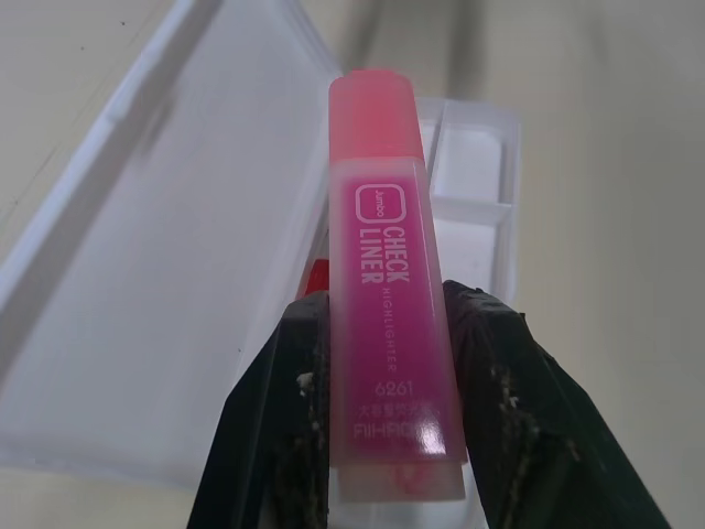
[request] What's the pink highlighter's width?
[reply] From the image, the width of the pink highlighter is estimated at 0.024 meters.
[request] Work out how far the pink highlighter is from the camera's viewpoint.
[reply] The depth of the pink highlighter is 0.092 meters.
